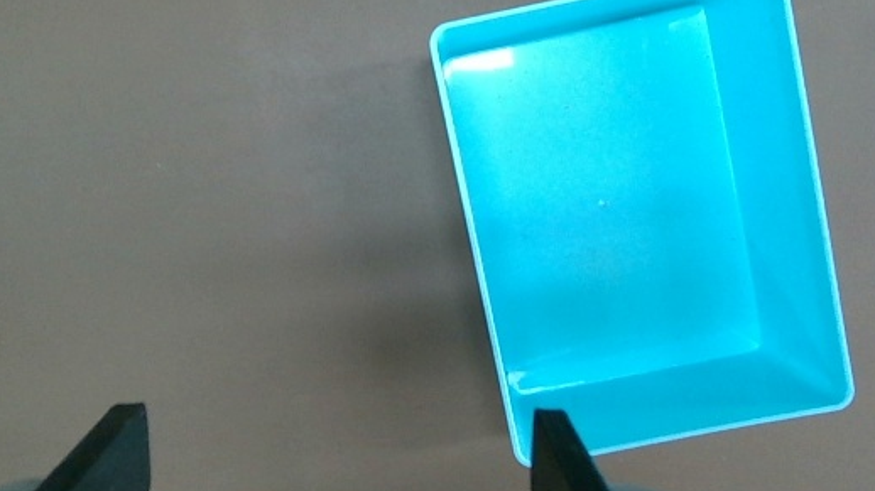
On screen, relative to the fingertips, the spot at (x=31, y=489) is lower.
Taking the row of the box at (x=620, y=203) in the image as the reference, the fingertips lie below it.
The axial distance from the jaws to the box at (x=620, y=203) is 0.381 metres.
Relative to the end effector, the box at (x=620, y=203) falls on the right.
